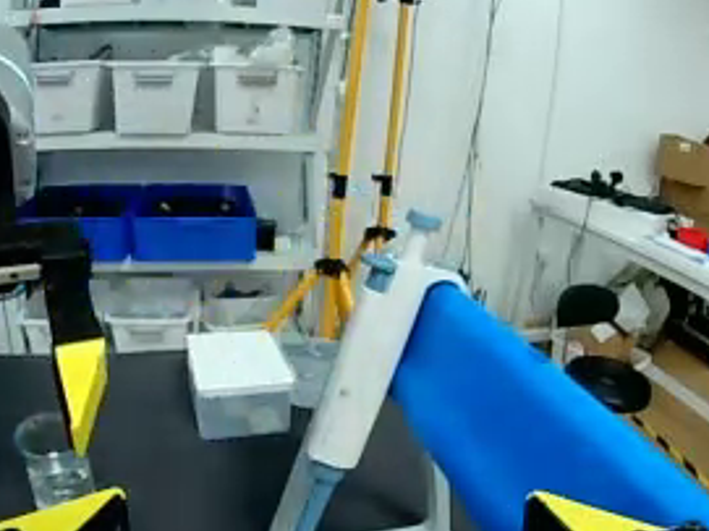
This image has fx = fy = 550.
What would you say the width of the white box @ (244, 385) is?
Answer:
About 10.9 centimeters, judging by the image.
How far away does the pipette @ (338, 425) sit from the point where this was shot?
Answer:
Somewhere near 29.0 centimeters.
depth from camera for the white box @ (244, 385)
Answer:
Its depth is about 56.2 centimeters.
